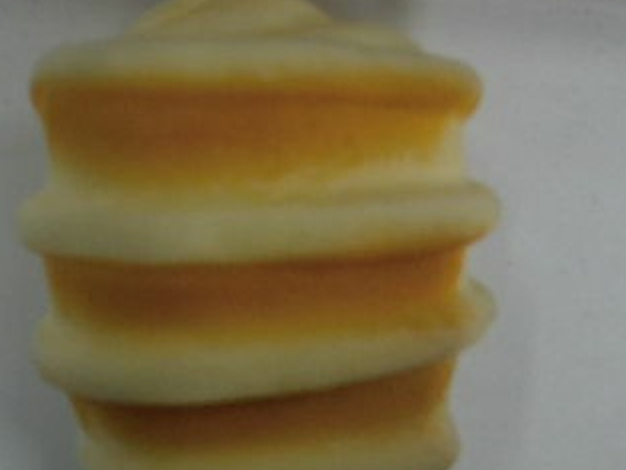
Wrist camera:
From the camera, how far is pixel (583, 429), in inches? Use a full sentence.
Seen from the camera, pixel (583, 429) lies at a depth of 6.7 in.
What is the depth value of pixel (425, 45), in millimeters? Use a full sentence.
From the lens, pixel (425, 45) is about 145 mm away.
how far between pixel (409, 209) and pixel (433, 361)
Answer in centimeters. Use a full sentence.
A straight line from pixel (409, 209) to pixel (433, 361) would be 2.0 cm long.
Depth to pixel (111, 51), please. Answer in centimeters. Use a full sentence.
Relative to the camera, pixel (111, 51) sits at a depth of 10.6 cm.
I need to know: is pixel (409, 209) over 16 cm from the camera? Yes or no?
no
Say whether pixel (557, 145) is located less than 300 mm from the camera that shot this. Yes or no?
yes
